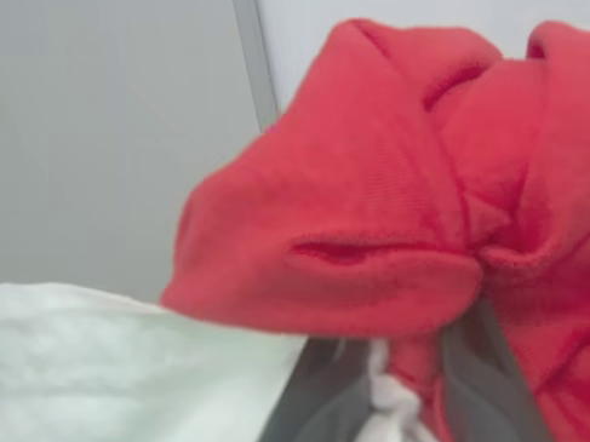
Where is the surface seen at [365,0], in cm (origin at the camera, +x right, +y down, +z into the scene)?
(6.7, -21.2, 57.3)

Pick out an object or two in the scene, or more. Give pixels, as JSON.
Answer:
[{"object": "garment", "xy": [509, 188]}]

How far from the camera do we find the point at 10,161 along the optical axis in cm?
50.5

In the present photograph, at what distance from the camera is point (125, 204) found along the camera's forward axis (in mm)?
579

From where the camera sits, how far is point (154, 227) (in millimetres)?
604

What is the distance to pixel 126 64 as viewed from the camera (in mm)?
556

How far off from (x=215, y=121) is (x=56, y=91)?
0.508 feet

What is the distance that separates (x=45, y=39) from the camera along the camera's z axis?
50.8 centimetres

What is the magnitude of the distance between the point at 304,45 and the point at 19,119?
28.0 cm

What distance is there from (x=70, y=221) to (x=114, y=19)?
172 millimetres

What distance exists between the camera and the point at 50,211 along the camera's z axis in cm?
53.3

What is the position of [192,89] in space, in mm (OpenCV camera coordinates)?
(-95, -126, 607)

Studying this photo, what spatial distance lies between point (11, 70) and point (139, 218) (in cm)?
16.1

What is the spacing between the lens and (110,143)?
1.834 feet

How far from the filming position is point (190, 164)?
62.2 centimetres
